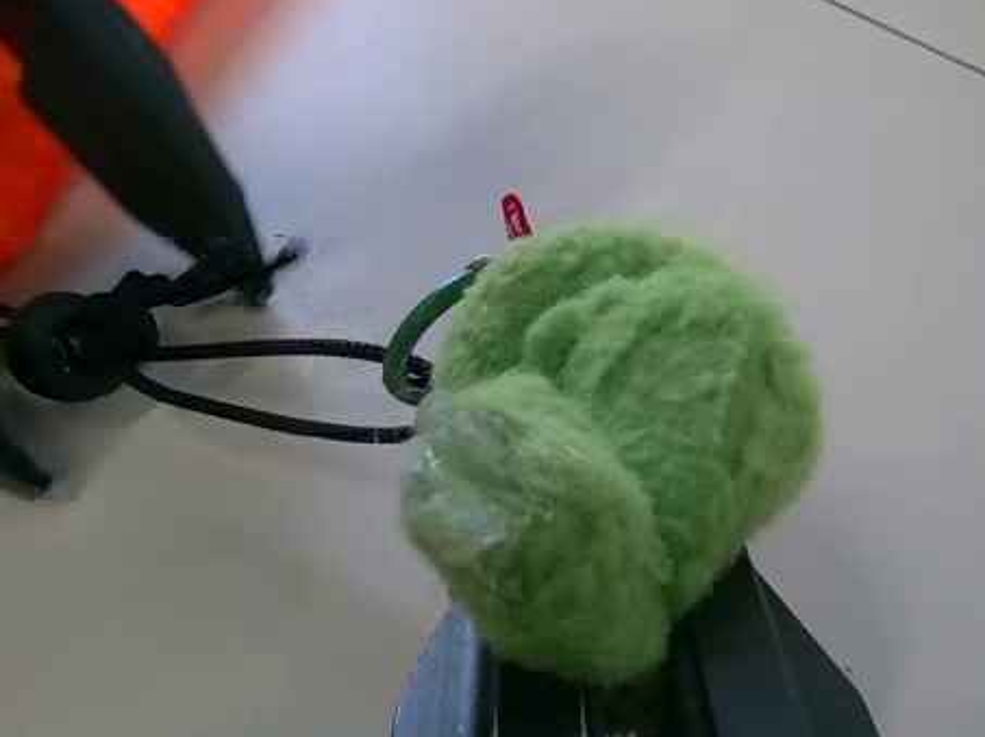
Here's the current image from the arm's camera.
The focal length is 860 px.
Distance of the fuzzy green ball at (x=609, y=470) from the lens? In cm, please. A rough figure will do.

Roughly 6 centimetres.

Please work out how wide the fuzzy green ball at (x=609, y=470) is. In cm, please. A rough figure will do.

3 centimetres

